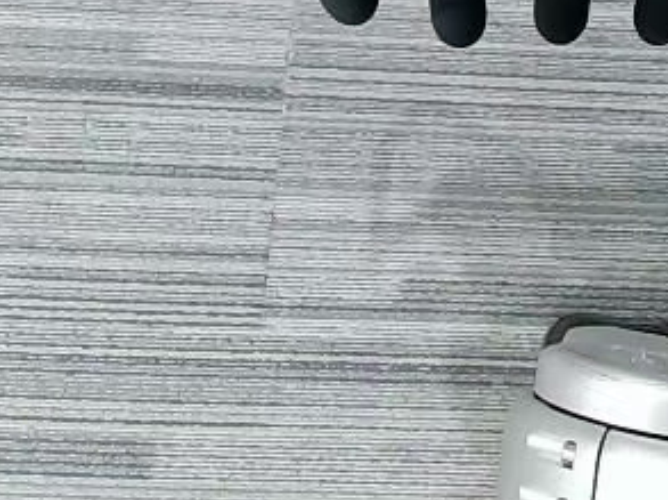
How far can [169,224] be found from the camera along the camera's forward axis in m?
0.53

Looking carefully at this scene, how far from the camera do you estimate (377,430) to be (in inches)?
19.48

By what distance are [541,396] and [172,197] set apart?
0.32 m

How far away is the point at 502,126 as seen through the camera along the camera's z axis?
487mm

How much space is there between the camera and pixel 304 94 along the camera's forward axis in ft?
1.68

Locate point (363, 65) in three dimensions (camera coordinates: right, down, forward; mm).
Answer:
(20, -132, 507)

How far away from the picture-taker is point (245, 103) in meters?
0.52

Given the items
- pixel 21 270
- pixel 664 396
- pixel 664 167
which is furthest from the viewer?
pixel 21 270

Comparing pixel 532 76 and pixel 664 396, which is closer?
pixel 664 396

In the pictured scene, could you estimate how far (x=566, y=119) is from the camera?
0.48 m

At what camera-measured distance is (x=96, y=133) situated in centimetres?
53.9

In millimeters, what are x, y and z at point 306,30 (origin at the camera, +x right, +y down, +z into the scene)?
(-20, -157, 515)

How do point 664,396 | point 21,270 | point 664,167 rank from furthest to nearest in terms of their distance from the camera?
point 21,270
point 664,167
point 664,396

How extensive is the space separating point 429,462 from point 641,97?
0.29 metres

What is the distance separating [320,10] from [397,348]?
0.25m

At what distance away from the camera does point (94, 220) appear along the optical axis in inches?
21.14

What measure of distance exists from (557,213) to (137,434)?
314 millimetres

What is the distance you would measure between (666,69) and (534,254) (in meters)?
0.17

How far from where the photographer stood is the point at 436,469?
1.597ft

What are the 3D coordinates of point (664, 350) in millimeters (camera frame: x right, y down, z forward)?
(135, 43, 278)

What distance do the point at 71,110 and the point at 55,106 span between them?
1.1cm

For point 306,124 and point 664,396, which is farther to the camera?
point 306,124
